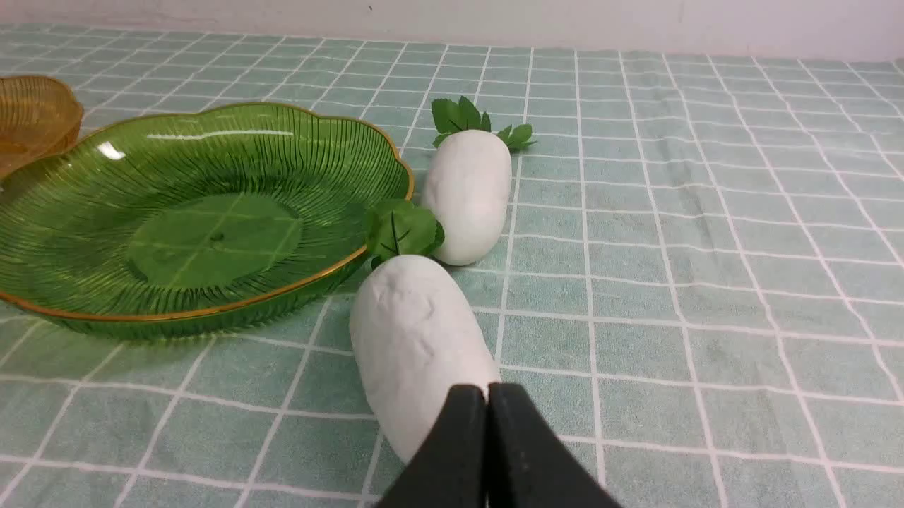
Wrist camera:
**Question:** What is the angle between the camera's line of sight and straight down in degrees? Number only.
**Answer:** 55

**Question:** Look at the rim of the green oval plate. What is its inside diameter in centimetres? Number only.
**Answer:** 24.0

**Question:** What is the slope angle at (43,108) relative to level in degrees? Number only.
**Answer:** 43

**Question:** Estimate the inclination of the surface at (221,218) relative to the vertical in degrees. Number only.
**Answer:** 89

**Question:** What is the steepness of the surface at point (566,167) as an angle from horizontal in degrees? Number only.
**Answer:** 0

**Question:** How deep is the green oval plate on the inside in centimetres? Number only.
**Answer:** 3.6

